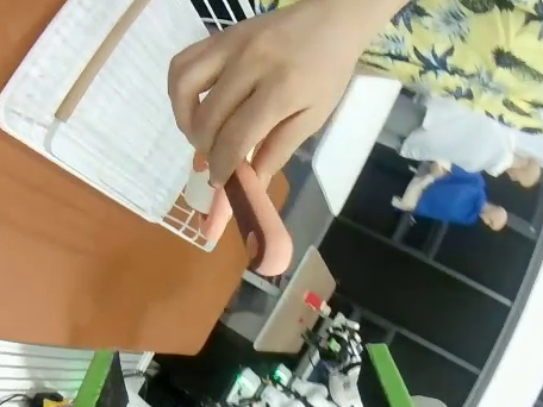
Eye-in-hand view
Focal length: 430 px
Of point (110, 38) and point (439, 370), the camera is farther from point (439, 370).
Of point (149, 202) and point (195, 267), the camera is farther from point (195, 267).
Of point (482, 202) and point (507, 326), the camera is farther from point (507, 326).
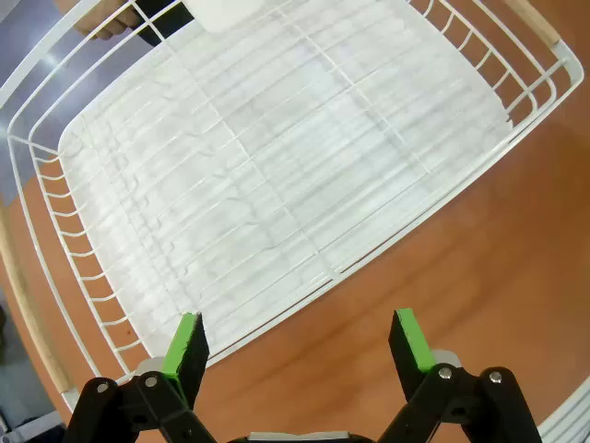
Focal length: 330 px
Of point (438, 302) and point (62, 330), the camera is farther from point (62, 330).
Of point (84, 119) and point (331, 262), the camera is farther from point (84, 119).
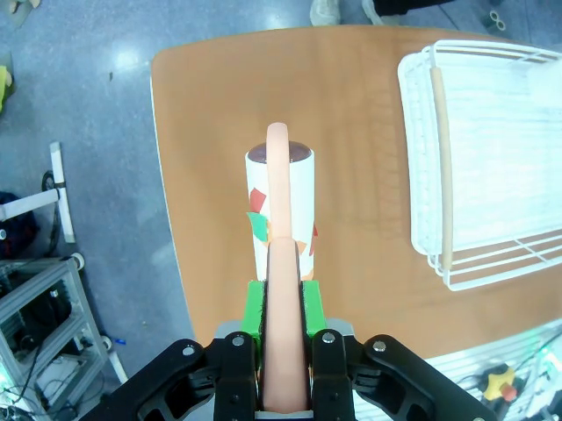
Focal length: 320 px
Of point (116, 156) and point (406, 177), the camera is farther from point (116, 156).
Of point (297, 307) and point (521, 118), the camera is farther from point (521, 118).
